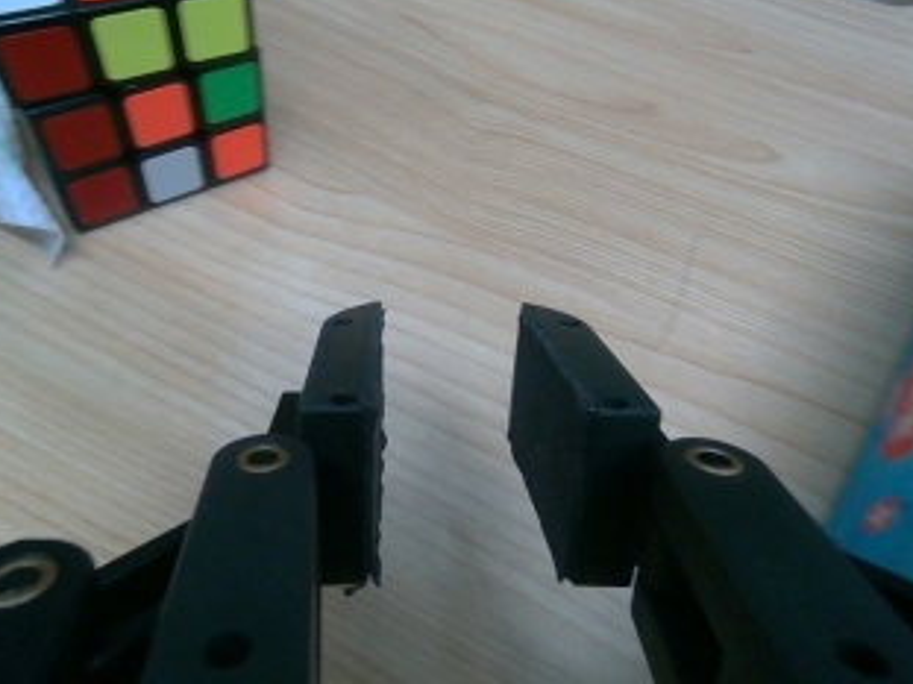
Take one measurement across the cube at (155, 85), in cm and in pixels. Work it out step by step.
Physical size ≈ 5.5 cm
Edge pixels: (15, 107), (258, 69)
Apparent size = √((258 - 15)² + (107 - 69)²) = 246 px
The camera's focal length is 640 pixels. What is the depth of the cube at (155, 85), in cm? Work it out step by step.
Distance = focal length · physical size / apparent size = 640 · 5.5 / 246 = 14.3 cm
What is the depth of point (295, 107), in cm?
20.3
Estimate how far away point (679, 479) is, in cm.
6.7
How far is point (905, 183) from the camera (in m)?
0.207
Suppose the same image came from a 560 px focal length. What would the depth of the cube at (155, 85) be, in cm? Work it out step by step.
Distance = focal length · physical size / apparent size = 560 · 5.5 / 246 = 12.5 cm
